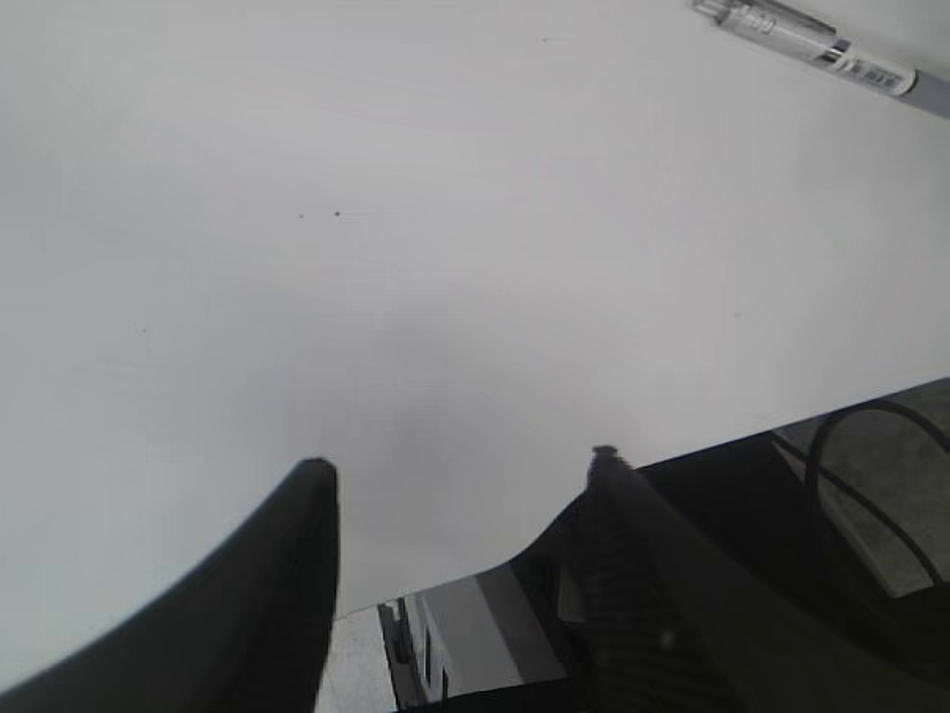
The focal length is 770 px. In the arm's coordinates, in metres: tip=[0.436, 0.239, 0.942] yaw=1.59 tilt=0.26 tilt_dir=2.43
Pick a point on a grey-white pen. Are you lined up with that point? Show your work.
Grey-white pen: at (817, 46)
Where the gripper would land: (375, 312)
Offset right in the picture ≈ 0.169 m
Offset up in the picture ≈ 0.101 m
Picture right, in the arm's axes = (cos(yaw), sin(yaw)) = (cos(1.59), sin(1.59)) = (-0.019, 1.000)
Picture up, in the arm's axes = (-sin(yaw), cos(yaw)) = (-1.000, -0.019)
Move = offset right × picture right + offset up × picture up = 0.169 × (-0.019, 1.000) + 0.101 × (-1.000, -0.019) = (-0.104, 0.167) m
Goal = tip + move = (0.436, 0.239) + (-0.104, 0.167) = (0.332, 0.406) m
Length of the move = √((-0.104)² + 0.167²) = 0.197 m
Lined up (within 0.02 m)? 0.197 ≥ 0.02, so no
